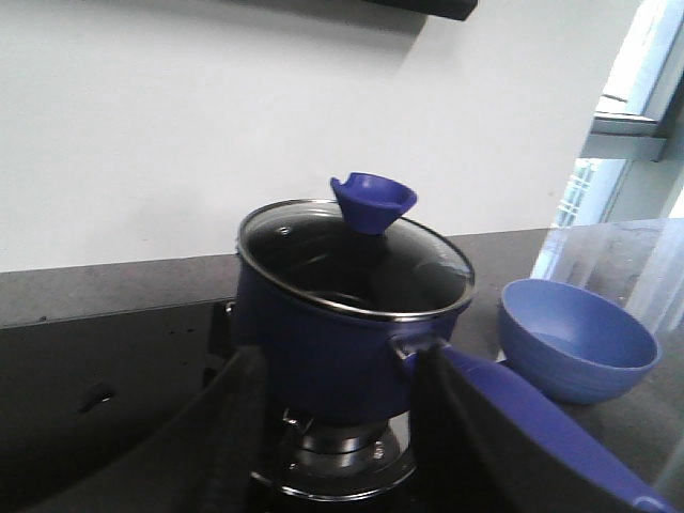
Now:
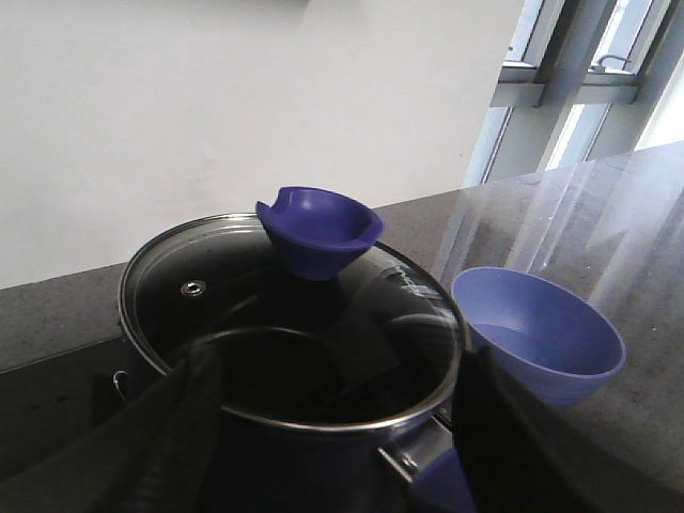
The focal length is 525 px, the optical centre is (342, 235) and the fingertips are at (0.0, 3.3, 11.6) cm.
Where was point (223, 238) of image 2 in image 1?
[311, 216]
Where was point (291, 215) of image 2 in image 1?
[355, 189]
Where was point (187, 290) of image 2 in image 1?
[280, 230]
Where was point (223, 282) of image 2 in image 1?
[305, 240]
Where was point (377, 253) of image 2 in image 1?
[416, 228]
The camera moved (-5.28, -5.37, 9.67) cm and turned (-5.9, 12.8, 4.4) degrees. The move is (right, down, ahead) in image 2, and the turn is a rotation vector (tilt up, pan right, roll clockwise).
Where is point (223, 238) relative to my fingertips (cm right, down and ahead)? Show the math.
Same point in image 1: (311, 216)
Lens distortion: small
Corrected for the turn = (311, 216) rotated by (5.9, -12.8, -4.4) degrees = (185, 167)
Disparity in y = 167 − 238 = -71 px
Pixels from centre = 167 − 235 = -68 px
Depth = (focal length × move down − pixels from centre × move ahead) / disparity = (525 × (-5.37) − (-68) × 9.67) / (-71) = (-2819.25 − (-657.56)) / (-71) = -2161.69 / (-71) = 30.4 cm
Right of the camera = (x − centre x) × depth / focal length = (223 − 342) × 30.4 / 525 = -6.9 cm
Down from the camera = (y − centre y) × depth / focal length = (238 − 235) × 30.4 / 525 = 0.2 cm
From the fingertips = (right, down, depth) − fingertips = (-6.9, 0.2, 30.4) − (0.0, 3.3, 11.6) = (-6.9, -3.1, 18.8) cm
If I closed now, would that point be between the fingertips? no
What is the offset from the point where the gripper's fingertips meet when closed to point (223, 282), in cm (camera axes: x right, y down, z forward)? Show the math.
Same point in image 1: (305, 240)
Lens distortion: small
Corrected for the turn = (305, 240) rotated by (5.9, -12.8, -4.4) degrees = (181, 192)
Disparity in y = 192 − 282 = -90 px
Pixels from centre = 192 − 235 = -43 px
Depth = (focal length × move down − pixels from centre × move ahead) / disparity = (525 × (-5.37) − (-43) × 9.67) / (-90) = (-2819.25 − (-415.81)) / (-90) = -2403.44 / (-90) = 26.7 cm
Right of the camera = (x − centre x) × depth / focal length = (223 − 342) × 26.7 / 525 = -6.1 cm
Down from the camera = (y − centre y) × depth / focal length = (282 − 235) × 26.7 / 525 = 2.4 cm
From the fingertips = (right, down, depth) − fingertips = (-6.1, 2.4, 26.7) − (0.0, 3.3, 11.6) = (-6.1, -0.9, 15.1) cm
If I closed now, would that point be between the fingertips? no
